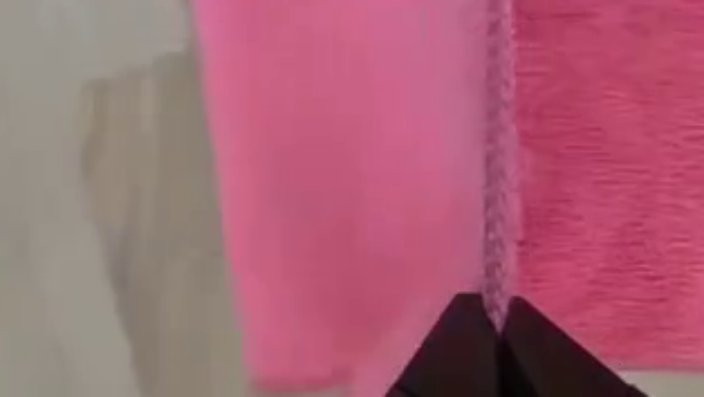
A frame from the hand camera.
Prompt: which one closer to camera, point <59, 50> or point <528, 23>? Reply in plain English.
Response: Point <528, 23>, by the look of it.

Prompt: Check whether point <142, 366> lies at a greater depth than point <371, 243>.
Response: Yes.

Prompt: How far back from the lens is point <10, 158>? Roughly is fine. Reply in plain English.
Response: Its depth is about 0.24 m.

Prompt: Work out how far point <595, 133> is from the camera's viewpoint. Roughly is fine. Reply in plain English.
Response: That's 0.17 m.

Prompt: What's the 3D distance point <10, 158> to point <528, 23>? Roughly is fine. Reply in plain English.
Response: Roughly 0.17 m.

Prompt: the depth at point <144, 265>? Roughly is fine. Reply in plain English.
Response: About 0.23 m.

